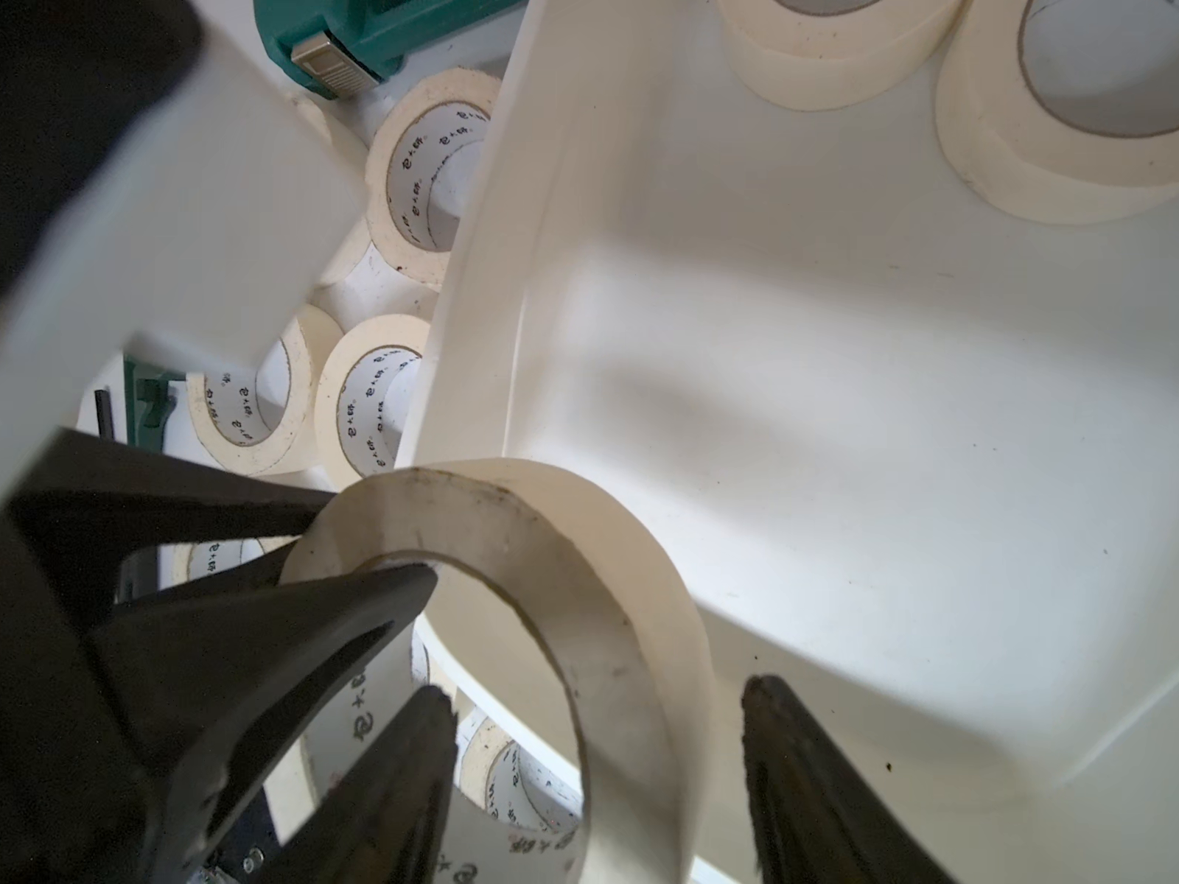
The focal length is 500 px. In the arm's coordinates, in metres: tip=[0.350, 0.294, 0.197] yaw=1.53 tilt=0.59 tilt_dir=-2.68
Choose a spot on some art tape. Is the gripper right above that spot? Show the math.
Art tape: pixel (424, 155)
Spot straight below the gripper: (590, 714)
Gap right in the image ≈ -0.152 m
Gap up in the image ≈ 0.214 m
Image right, in the arm's axes = (cos(yaw), sin(yaw)) = (cos(1.53), sin(1.53)) = (0.041, 0.999)
Image up, in the arm's axes = (-sin(yaw), cos(yaw)) = (-0.999, 0.041)
Move = gap right × image right + gap up × image up = -0.152 × (0.041, 0.999) + 0.214 × (-0.999, 0.041) = (-0.220, -0.143) m
Goal = tip + move = (0.350, 0.294) + (-0.220, -0.143) = (0.130, 0.151) m
Length of the move = √((-0.220)² + (-0.143)²) = 0.262 m
Lined up (within 0.02 m)? 0.262 ≥ 0.02, so no
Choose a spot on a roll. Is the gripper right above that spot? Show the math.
Roll: pixel (817, 53)
Spot straight below the gripper: (590, 714)
Gap right in the image ≈ 0.060 m
Gap up in the image ≈ 0.213 m
Image right, in the arm's axes = (cos(yaw), sin(yaw)) = (cos(1.53), sin(1.53)) = (0.041, 0.999)
Image up, in the arm's axes = (-sin(yaw), cos(yaw)) = (-0.999, 0.041)
Move = gap right × image right + gap up × image up = 0.060 × (0.041, 0.999) + 0.213 × (-0.999, 0.041) = (-0.210, 0.069) m
Goal = tip + move = (0.350, 0.294) + (-0.210, 0.069) = (0.140, 0.363) m
Length of the move = √((-0.210)² + 0.069²) = 0.221 m
Lined up (within 0.02 m)? 0.221 ≥ 0.02, so no
